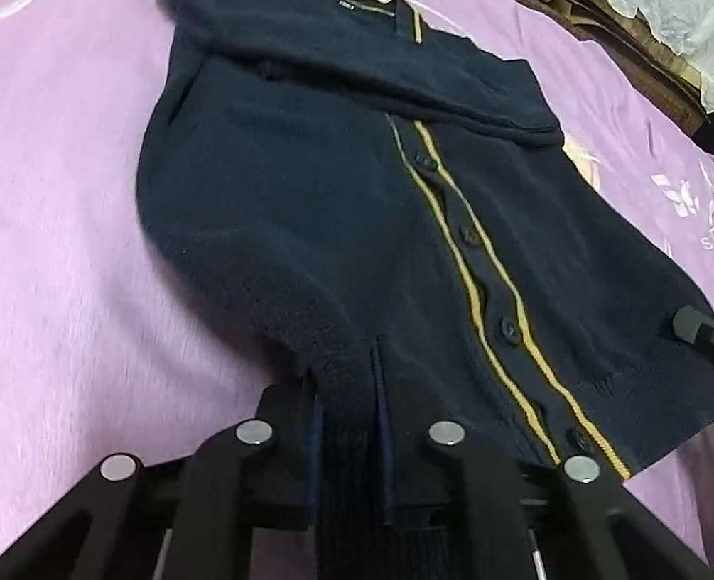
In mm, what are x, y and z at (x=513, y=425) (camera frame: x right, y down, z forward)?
(67, 59, 173)

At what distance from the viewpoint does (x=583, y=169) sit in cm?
35.2

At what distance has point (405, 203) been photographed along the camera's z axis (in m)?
0.213

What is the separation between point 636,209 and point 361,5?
1.098 ft

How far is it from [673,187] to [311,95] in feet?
1.646

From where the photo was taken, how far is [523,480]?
0.071 m

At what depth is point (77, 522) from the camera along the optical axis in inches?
2.07

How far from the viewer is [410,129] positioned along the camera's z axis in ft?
0.851

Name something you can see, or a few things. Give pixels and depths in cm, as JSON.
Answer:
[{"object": "navy cardigan", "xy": [352, 200], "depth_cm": 19.9}]

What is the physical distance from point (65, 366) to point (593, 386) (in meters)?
0.237

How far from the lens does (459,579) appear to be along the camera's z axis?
0.168ft

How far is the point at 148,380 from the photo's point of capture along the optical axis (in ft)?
0.439

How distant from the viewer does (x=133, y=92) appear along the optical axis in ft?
0.610

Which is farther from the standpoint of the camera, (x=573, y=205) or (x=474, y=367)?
(x=573, y=205)

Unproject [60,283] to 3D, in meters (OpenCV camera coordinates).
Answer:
(-0.107, 0.001, 0.132)

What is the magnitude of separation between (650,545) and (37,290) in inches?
7.19

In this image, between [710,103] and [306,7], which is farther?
[710,103]

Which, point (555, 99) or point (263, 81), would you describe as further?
point (555, 99)
